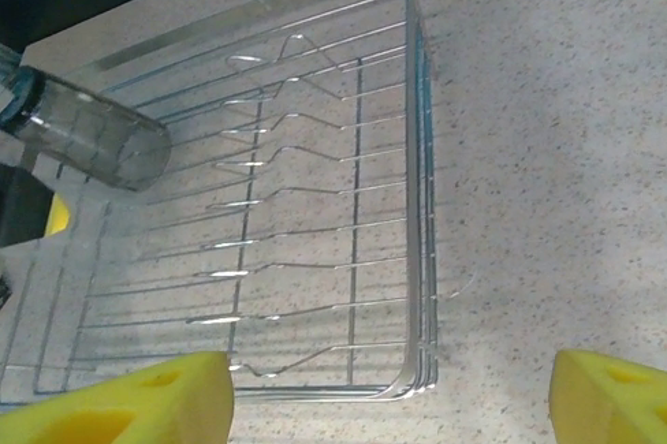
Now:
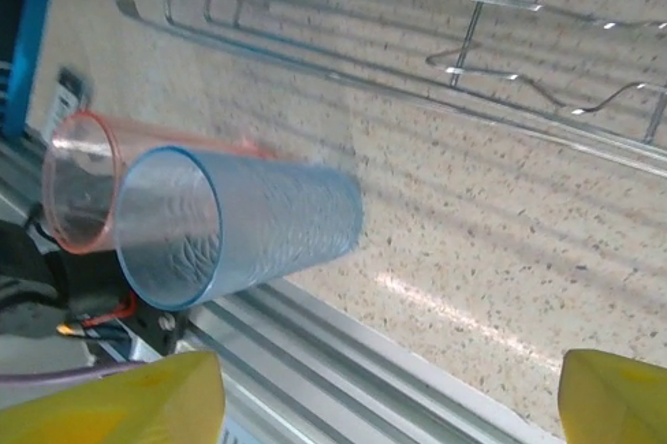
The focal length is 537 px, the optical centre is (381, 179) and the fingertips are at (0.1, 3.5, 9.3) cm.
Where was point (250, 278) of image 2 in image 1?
out of view
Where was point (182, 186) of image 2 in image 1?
out of view
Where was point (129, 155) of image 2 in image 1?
out of view
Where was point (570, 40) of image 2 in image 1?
[302, 331]
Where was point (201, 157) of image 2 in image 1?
out of view
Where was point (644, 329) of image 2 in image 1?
out of view
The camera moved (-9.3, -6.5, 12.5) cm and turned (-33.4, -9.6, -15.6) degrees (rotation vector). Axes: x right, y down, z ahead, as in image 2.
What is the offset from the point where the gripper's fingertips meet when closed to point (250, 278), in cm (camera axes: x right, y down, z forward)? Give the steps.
Same point in image 1: out of view, so can't triangulate
Depth by eye ~ 28.0 cm
Right of the camera = (x - centre x) * depth / focal length = (250 - 381) * 28.0 / 537 = -6.8 cm
Down from the camera = (y - centre y) * depth / focal length = (278 - 179) * 28.0 / 537 = 5.2 cm
From the fingertips = (right, down, depth) - fingertips = (-6.8, 5.2, 28.0) - (0.1, 3.5, 9.3) = (-6.9, 1.7, 18.7) cm
Between the fingers? no
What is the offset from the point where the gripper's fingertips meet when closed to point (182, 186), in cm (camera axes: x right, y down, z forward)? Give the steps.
Same point in image 1: out of view, so can't triangulate
Depth by eye ~ 29.4 cm
Right of the camera = (x - centre x) * depth / focal length = (182 - 381) * 29.4 / 537 = -10.9 cm
Down from the camera = (y - centre y) * depth / focal length = (186 - 179) * 29.4 / 537 = 0.4 cm
From the fingertips = (right, down, depth) - fingertips = (-10.9, 0.4, 29.4) - (0.1, 3.5, 9.3) = (-11.0, -3.1, 20.1) cm
Between the fingers? no
